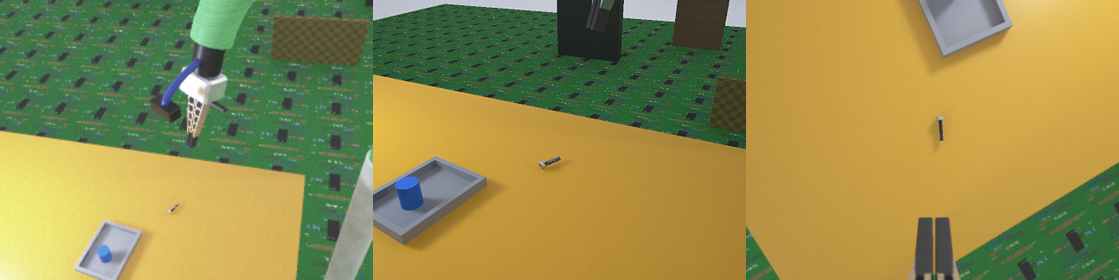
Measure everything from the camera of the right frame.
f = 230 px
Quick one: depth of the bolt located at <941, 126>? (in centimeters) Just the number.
30.2
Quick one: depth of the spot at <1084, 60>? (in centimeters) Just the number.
31.4
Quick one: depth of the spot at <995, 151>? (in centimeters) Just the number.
31.2
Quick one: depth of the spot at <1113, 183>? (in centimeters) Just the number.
108.1
